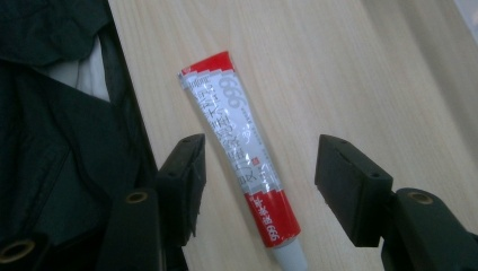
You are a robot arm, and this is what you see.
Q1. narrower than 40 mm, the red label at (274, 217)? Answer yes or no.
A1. yes

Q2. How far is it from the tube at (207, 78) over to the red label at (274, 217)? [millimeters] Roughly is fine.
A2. 83 mm

